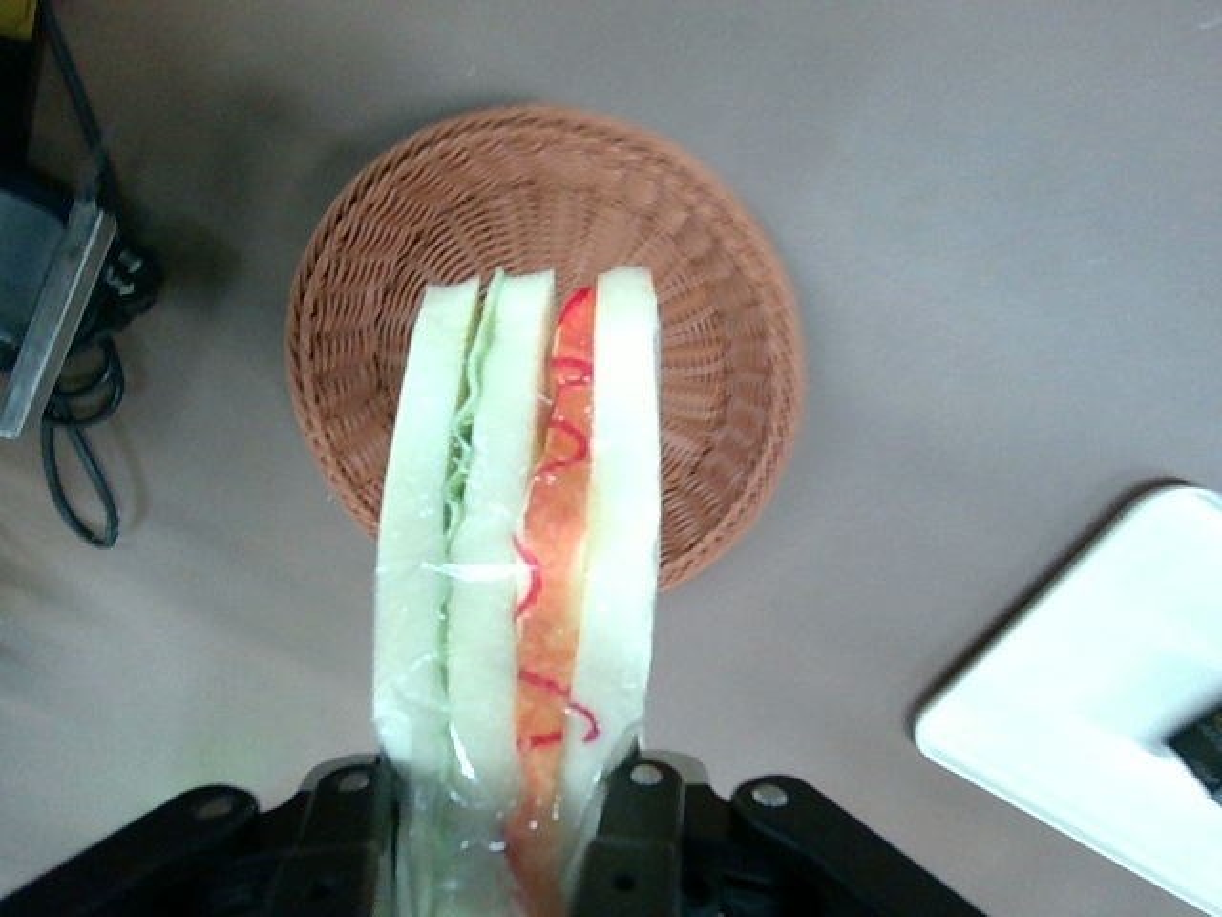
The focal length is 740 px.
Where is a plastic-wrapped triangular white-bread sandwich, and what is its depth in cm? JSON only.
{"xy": [524, 472], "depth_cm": 12.5}
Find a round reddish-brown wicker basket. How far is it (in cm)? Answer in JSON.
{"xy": [520, 190], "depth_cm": 41.7}
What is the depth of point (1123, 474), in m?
0.469
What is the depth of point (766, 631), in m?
0.534
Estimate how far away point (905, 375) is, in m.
0.455
